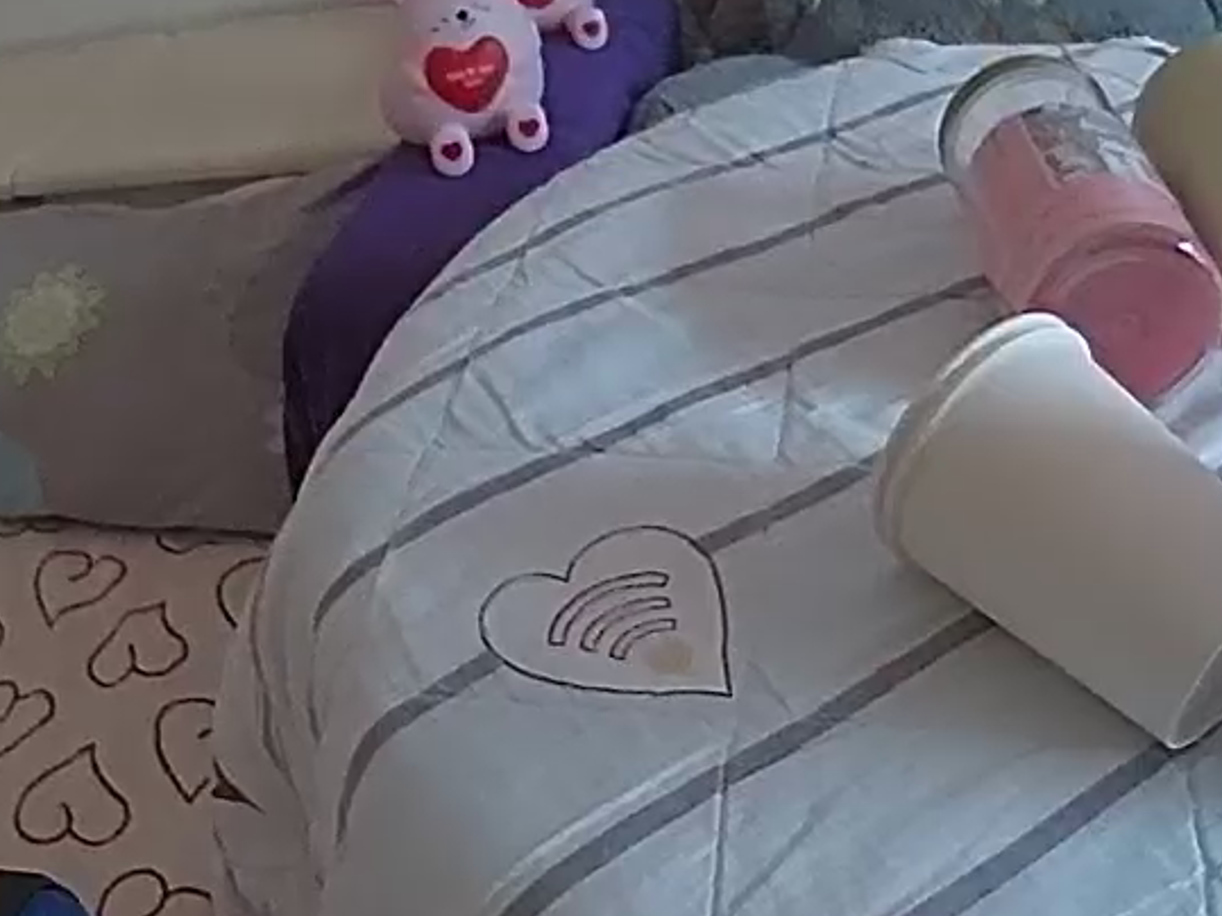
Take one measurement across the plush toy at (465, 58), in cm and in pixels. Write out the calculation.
Actual size ~ 10.9 cm
Opposite edges: (384, 73), (540, 45)
Apparent size = sqrt((540 - 384)**2 + (73 - 45)**2) = 158 px
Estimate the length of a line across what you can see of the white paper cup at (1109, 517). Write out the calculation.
Actual size ~ 6.0 cm
Opposite edges: (1002, 625), (1183, 444)
Apparent size = sqrt((1183 - 1002)**2 + (625 - 444)**2) = 256 px
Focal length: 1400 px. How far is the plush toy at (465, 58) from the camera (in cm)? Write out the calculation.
Distance = focal length * actual size / apparent size = 1400 * 10.9 / 158 = 96.6 cm
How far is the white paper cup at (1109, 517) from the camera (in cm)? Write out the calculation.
Distance = focal length * actual size / apparent size = 1400 * 6.0 / 256 = 32.8 cm
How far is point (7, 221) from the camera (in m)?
1.256
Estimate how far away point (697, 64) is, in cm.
121.8
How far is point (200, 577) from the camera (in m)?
1.063
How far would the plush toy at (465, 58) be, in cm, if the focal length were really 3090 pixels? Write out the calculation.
Distance = focal length * actual size / apparent size = 3090 * 10.9 / 158 = 213.2 cm
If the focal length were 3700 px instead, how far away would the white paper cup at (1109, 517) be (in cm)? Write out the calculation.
Distance = focal length * actual size / apparent size = 3700 * 6.0 / 256 = 86.7 cm
